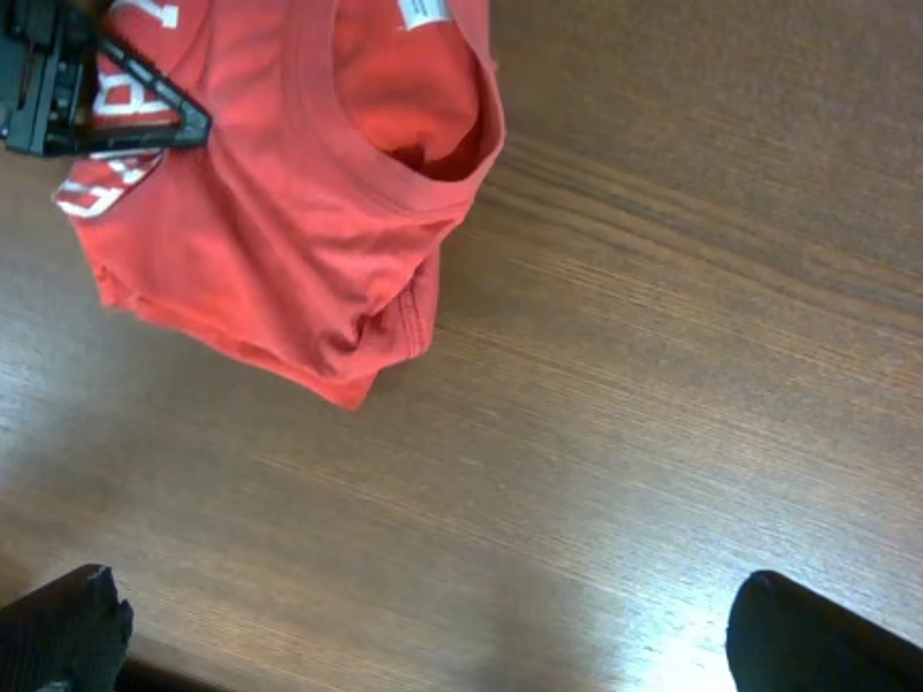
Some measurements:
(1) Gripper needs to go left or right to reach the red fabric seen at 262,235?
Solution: Left.
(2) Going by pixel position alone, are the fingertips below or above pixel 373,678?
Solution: Above.
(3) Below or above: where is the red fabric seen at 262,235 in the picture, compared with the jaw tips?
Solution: Above.
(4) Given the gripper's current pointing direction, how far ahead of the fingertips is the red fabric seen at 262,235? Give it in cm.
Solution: 24.2 cm.
